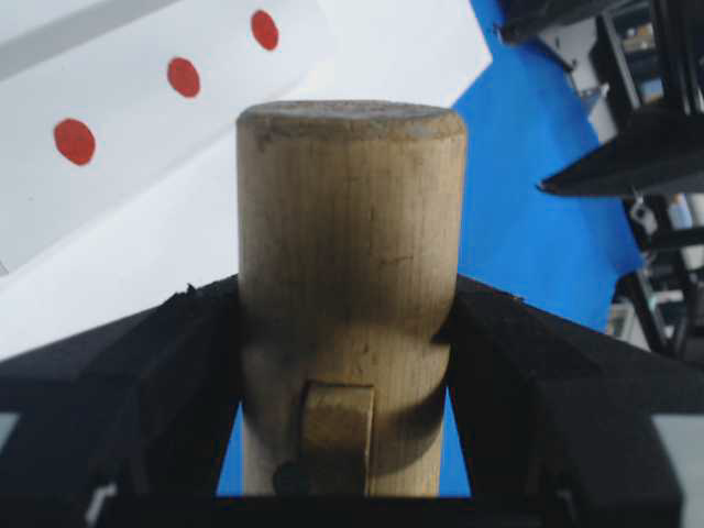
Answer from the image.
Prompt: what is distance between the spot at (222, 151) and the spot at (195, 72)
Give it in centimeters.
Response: Roughly 4.4 cm

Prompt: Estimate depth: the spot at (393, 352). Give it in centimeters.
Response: Roughly 11.8 cm

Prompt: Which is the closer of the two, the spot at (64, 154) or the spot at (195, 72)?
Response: The spot at (64, 154)

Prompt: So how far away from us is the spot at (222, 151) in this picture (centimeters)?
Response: Roughly 34.0 cm

